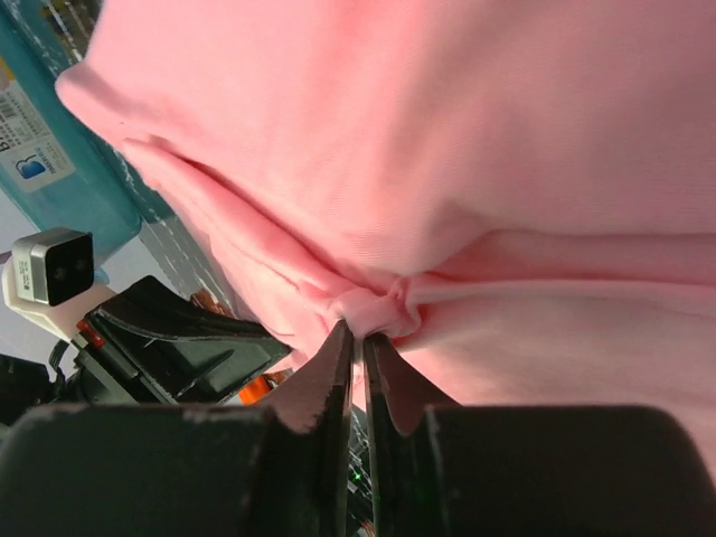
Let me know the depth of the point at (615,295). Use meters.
0.081
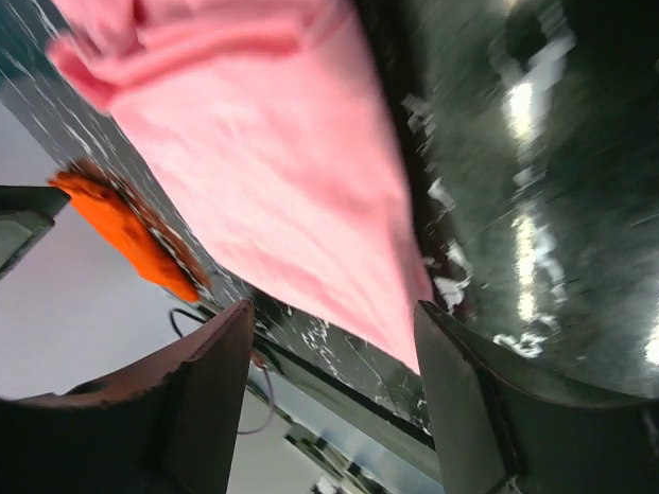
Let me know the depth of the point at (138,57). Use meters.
0.192
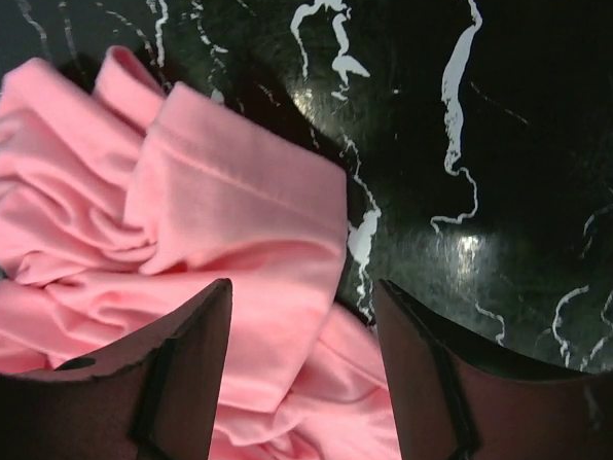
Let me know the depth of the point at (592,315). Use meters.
0.154
